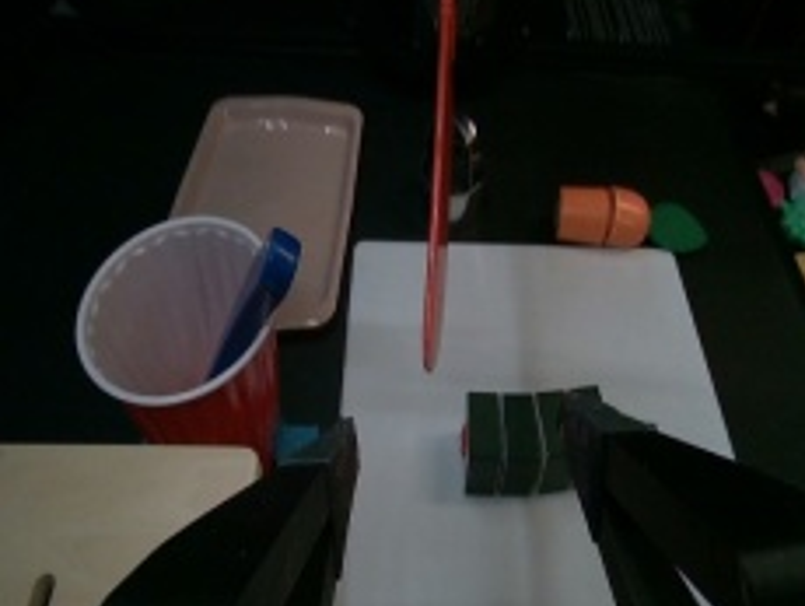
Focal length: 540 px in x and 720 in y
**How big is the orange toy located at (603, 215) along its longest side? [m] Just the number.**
0.078

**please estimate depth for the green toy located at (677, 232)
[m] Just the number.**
0.481

